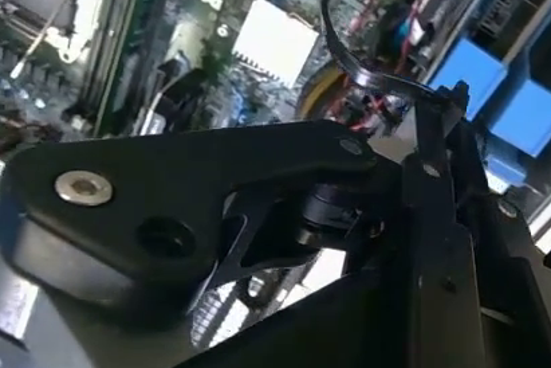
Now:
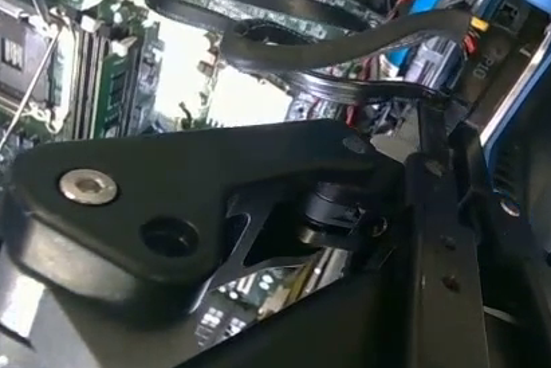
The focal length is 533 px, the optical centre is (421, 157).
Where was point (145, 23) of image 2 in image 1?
out of view
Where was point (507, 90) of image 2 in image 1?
out of view
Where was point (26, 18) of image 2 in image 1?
out of view
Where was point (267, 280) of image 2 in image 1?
hidden
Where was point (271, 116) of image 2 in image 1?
[296, 50]
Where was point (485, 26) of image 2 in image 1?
out of view
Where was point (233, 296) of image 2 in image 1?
hidden
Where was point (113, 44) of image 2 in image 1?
out of view
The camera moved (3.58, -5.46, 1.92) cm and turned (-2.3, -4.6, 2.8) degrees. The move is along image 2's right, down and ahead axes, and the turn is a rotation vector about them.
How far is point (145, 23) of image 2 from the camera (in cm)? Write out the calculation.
Same point in image 1: out of view, so can't triangulate
Estimated depth ≈ 31.4 cm
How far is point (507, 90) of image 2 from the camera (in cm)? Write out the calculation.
Same point in image 1: out of view, so can't triangulate
Estimated depth ≈ 15.6 cm
